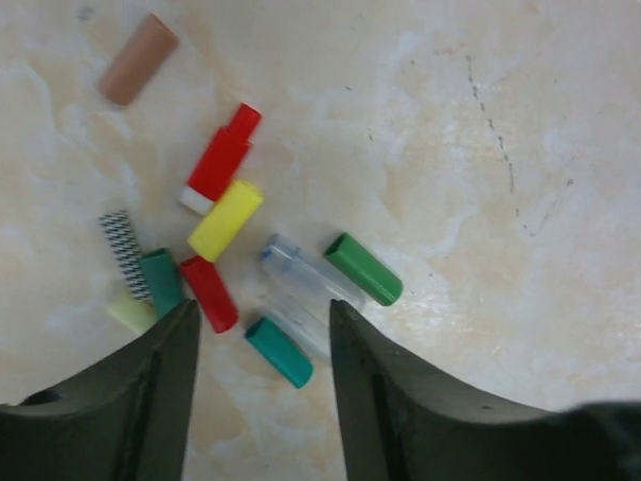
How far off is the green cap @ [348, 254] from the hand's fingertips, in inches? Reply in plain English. Measured from the fingertips, the green cap @ [348, 254] is 1.5 in away.
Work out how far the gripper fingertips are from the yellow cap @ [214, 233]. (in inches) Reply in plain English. The separation between the fingertips and the yellow cap @ [214, 233] measures 1.4 in.
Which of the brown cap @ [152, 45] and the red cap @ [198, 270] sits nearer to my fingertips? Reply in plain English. Comparing distances from the fingertips to the brown cap @ [152, 45] and to the red cap @ [198, 270], the shorter one belongs to the red cap.
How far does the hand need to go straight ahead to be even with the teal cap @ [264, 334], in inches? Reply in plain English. The teal cap @ [264, 334] lies ahead of the gripper tips, along the gripper axis, by 0.4 in.
